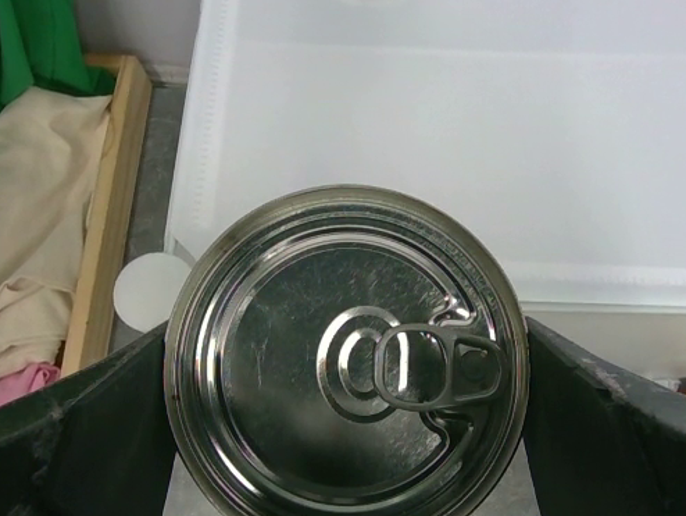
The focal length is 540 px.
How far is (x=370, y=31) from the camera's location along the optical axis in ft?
0.964

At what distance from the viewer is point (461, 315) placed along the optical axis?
0.118 meters

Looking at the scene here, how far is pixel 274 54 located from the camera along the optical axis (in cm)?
28.4

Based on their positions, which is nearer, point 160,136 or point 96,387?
point 96,387

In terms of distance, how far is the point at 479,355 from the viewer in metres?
0.113

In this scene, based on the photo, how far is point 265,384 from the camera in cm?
11.4

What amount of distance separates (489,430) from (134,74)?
0.586 metres

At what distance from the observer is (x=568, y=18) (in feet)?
0.980

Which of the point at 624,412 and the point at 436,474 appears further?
the point at 436,474

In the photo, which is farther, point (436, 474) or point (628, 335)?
point (628, 335)

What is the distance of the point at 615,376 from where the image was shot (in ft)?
0.316

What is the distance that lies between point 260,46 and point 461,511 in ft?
0.814

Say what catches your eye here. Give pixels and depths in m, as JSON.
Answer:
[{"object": "round knob", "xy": [150, 289], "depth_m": 0.237}, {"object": "wooden tray", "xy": [113, 188], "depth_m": 0.548}]

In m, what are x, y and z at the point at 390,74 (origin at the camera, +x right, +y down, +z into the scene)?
(0.025, -0.097, 0.285)

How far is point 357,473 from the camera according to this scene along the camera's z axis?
0.111m

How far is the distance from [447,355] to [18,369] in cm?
48.5

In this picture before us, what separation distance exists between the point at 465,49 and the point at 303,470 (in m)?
0.251

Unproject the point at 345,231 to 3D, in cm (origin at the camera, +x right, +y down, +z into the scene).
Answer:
(0.1, -0.6, 12.0)
